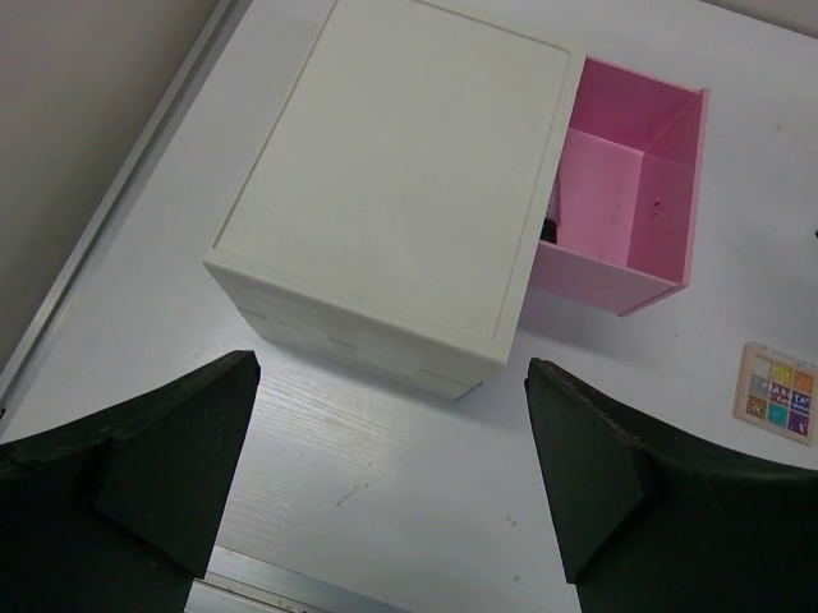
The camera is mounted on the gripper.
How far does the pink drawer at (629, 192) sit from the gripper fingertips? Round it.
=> 0.32 metres
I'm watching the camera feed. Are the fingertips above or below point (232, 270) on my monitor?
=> below
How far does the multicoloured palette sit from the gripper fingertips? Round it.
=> 0.44 metres
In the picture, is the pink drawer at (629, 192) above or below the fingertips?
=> above
